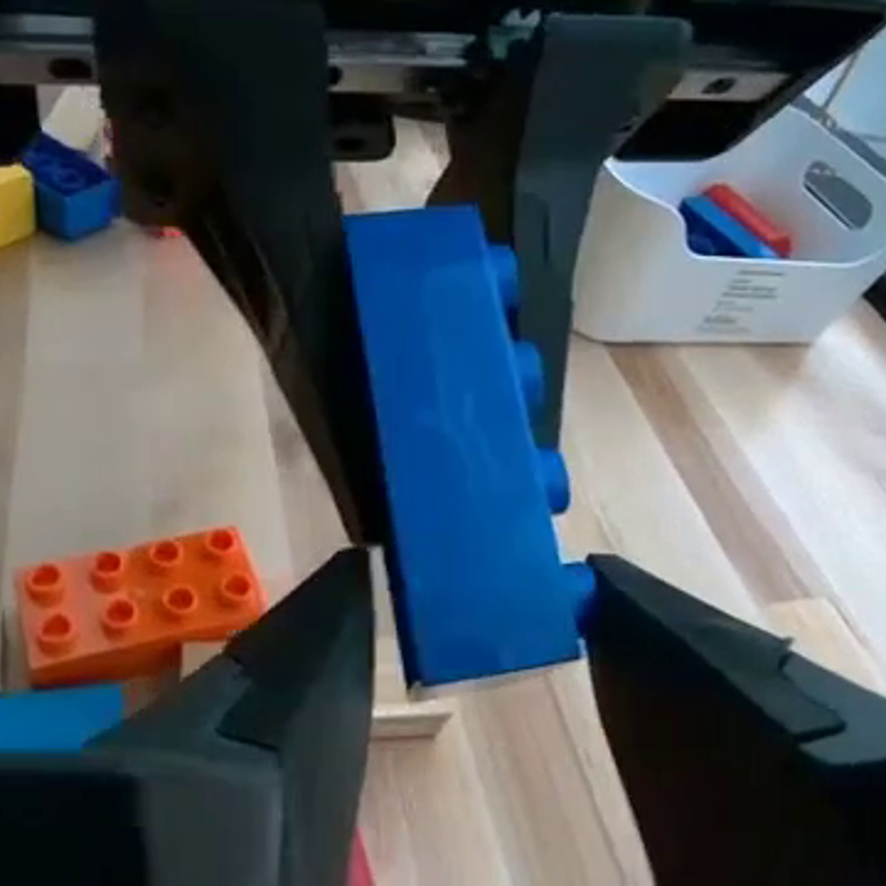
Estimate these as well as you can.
If the gripper drifted off the orange block near (114, 604) and ended up over the blue brick near (486, 589), which way did it drift, left or right?
(1) right
(2) left
1
Cutting a taut straight cable from the camera to each object, which object, the blue brick near (486, 589) or the orange block near (114, 604), gets the longer cable?
(1) the blue brick
(2) the orange block
2
If a lamp at the camera lit two equally pale objects, which would get less light, the blue brick near (486, 589) or the orange block near (114, 604)?
(1) the blue brick
(2) the orange block
2
Packing a shelf left to right in the order shown in the photo, does the blue brick near (486, 589) go in before or after the orange block near (114, 604)?
(1) after
(2) before
1
